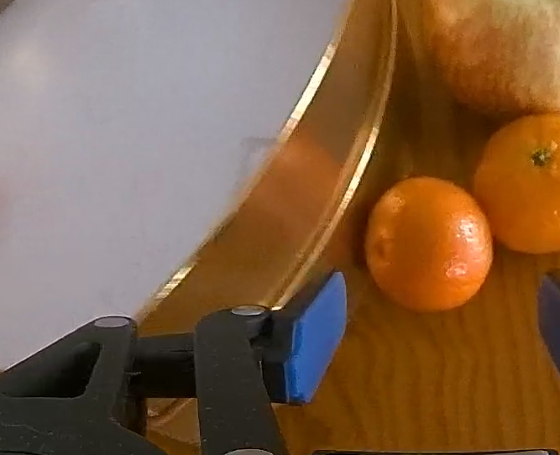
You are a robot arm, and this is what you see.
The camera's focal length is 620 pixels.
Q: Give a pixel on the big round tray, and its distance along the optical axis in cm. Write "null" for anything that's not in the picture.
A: (367, 81), 20 cm
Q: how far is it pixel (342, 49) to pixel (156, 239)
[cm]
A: 12 cm
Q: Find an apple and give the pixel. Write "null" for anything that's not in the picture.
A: (528, 20)
